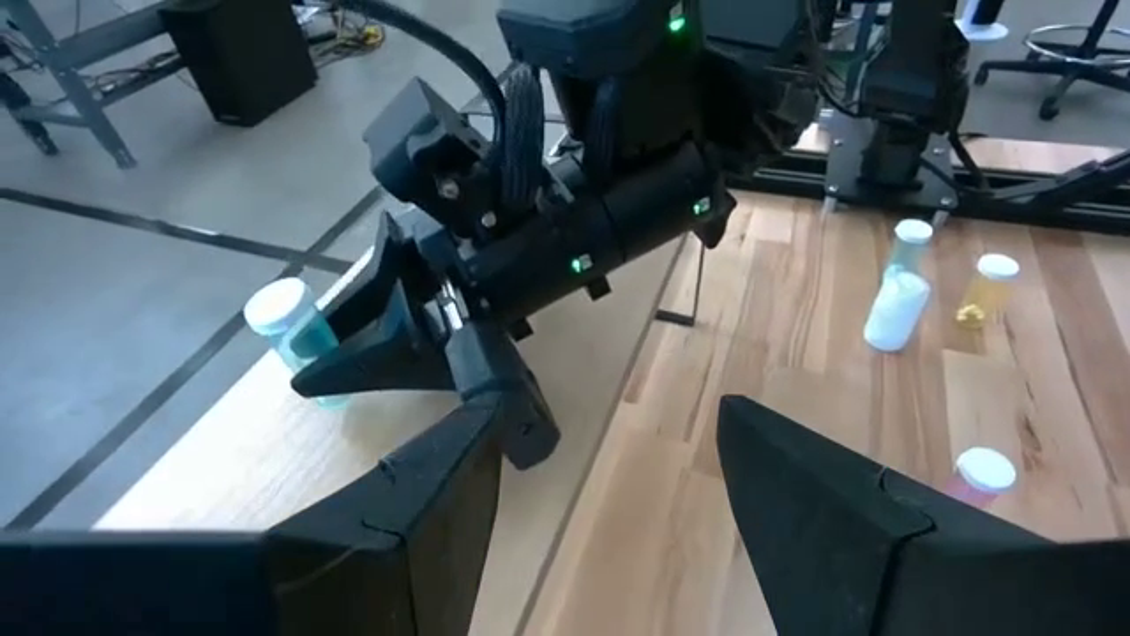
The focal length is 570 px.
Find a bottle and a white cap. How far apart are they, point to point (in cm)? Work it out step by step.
Bottle: pixel (285, 317), depth ≈ 22.8 cm
White cap: pixel (986, 469), depth ≈ 32.5 cm
Gap in the image plane ≈ 36.4 cm
Depth gap = 32.5 - 22.8 = 9.7 cm
Straight-line distance = sqrt(gap in the image plane^2 + depth gap^2) = sqrt(36.4^2 + 9.7^2) = 37.7 cm
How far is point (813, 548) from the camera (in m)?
0.074
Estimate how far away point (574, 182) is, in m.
0.219
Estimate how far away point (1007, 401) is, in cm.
42.6
